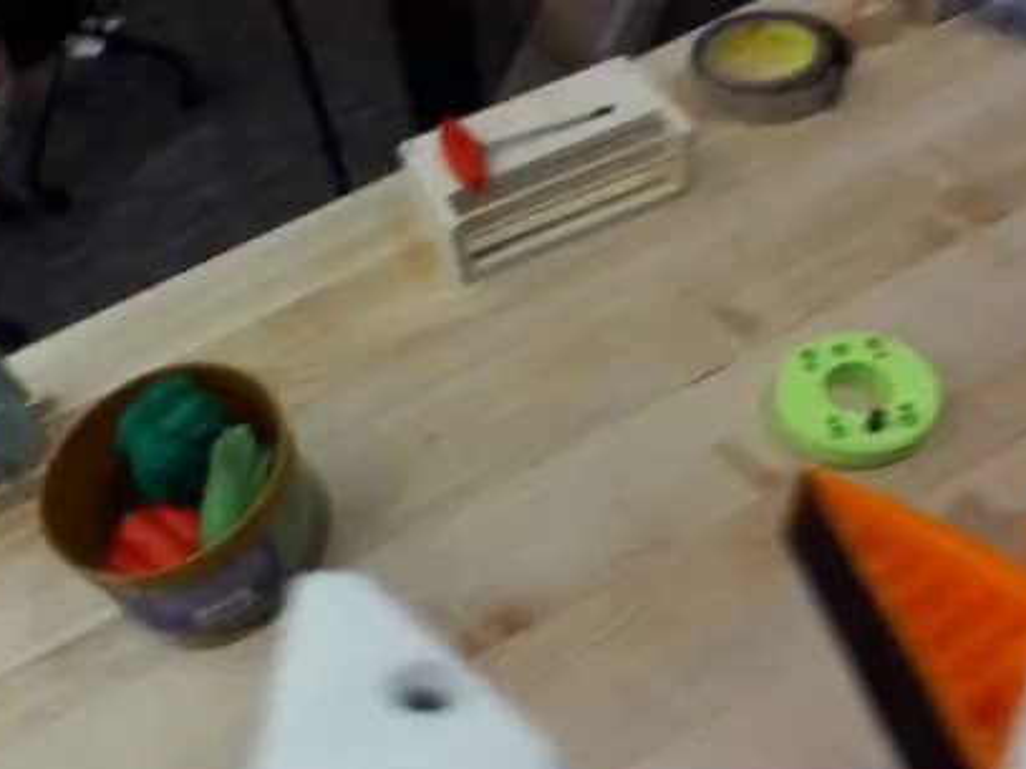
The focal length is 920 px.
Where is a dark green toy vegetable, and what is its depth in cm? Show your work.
Pixel: (175, 434)
Edges: (139, 493), (194, 380)
Apparent span = sqrt((194 - 139)**2 + (493 - 380)**2) = 126 px
True span ~ 7.0 cm
Distance from the camera = focal length * true span / apparent span = 920 * 7.0 / 126 = 51.1 cm
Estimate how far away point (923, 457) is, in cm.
51.9
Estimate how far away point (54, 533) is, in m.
0.48
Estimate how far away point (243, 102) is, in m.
2.46
